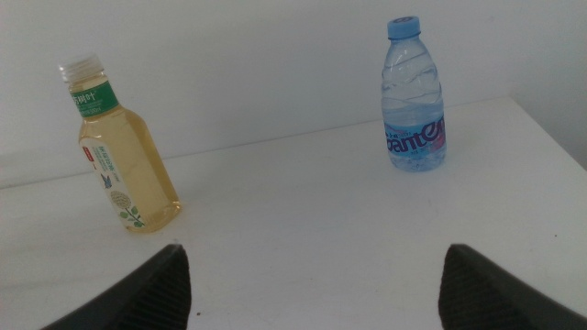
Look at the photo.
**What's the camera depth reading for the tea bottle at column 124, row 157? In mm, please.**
445 millimetres

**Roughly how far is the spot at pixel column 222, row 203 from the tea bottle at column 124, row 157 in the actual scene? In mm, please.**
126 millimetres

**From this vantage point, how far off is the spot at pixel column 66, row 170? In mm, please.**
708 millimetres

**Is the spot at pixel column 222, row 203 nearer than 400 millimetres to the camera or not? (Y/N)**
N

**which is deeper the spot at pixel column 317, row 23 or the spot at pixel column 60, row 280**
the spot at pixel column 317, row 23

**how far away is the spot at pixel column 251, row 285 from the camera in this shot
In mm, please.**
365 millimetres

